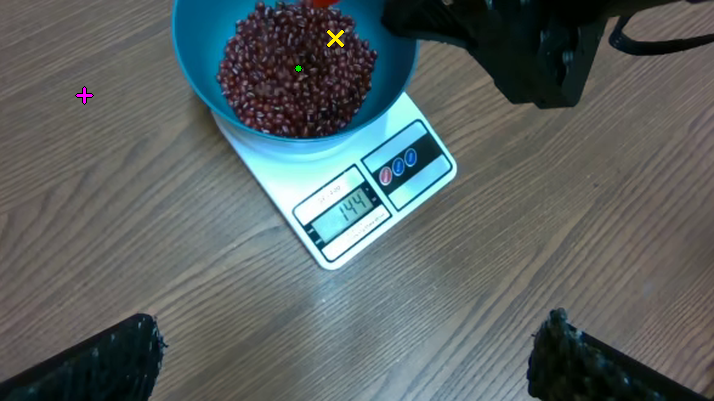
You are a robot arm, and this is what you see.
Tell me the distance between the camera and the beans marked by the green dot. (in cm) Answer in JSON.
{"value_cm": 30.5}
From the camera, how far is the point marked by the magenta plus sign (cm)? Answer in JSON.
{"value_cm": 33.7}
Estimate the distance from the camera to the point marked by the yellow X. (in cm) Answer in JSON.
{"value_cm": 32.2}
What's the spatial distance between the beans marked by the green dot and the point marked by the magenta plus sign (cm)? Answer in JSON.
{"value_cm": 19.4}
